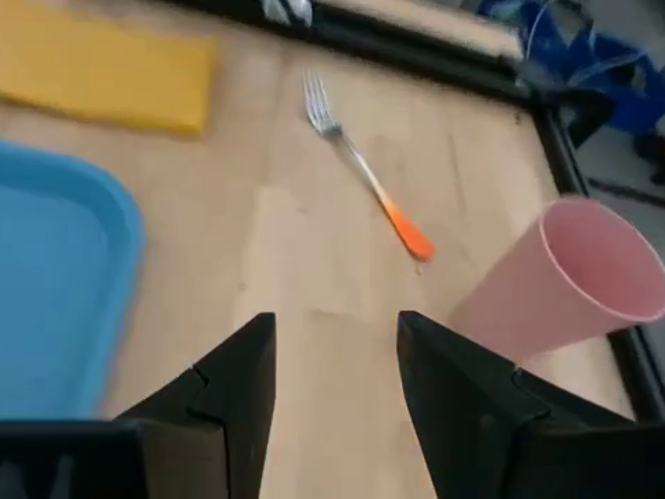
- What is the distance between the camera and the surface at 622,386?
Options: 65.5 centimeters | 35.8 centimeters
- 35.8 centimeters
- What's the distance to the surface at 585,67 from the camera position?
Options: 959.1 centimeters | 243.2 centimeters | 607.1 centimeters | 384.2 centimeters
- 243.2 centimeters
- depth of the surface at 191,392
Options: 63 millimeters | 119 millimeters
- 63 millimeters
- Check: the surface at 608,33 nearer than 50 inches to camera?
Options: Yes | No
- No
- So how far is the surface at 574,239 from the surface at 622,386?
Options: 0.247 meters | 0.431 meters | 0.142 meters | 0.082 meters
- 0.142 meters
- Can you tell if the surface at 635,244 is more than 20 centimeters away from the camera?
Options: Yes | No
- Yes
